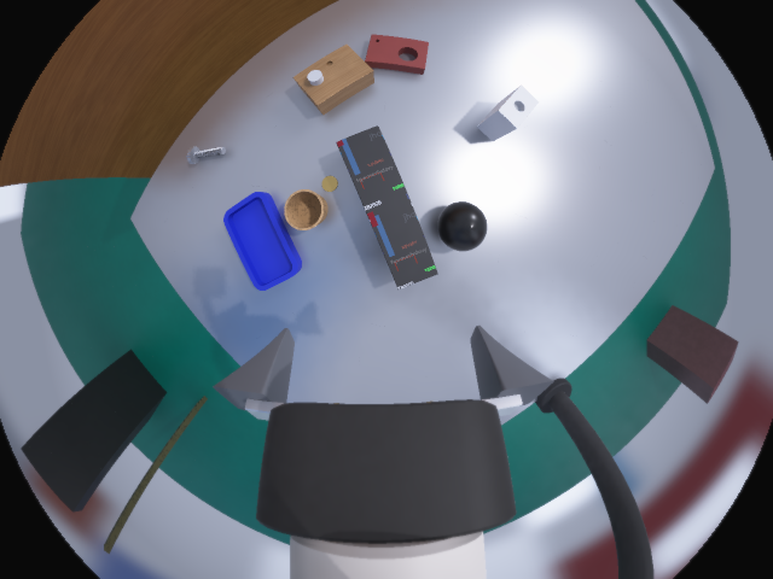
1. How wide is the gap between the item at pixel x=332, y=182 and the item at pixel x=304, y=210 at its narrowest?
roughly 0.010 metres
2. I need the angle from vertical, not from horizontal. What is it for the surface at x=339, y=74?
roughly 90°
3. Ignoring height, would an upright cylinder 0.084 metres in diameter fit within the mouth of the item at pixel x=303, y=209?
no
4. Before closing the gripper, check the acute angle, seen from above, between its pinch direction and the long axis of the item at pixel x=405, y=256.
roughly 68°
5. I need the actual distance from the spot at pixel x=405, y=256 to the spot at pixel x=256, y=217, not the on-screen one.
roughly 0.221 metres
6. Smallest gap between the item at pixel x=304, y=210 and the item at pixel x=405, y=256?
roughly 0.044 metres
